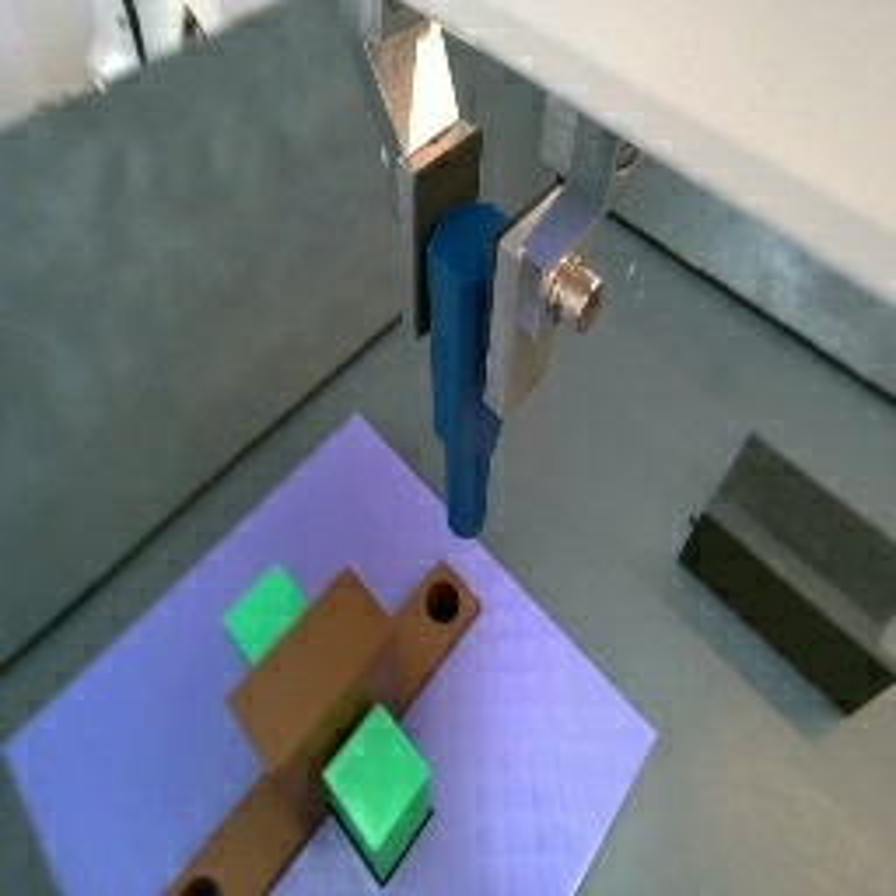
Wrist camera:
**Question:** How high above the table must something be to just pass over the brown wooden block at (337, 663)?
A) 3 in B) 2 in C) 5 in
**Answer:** C) 5 in

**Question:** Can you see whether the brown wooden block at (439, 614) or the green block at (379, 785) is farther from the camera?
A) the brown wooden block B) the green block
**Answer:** A) the brown wooden block

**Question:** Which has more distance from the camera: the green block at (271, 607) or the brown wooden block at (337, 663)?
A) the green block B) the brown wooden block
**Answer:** A) the green block

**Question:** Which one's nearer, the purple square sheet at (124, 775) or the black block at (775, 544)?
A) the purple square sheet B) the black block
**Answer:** A) the purple square sheet

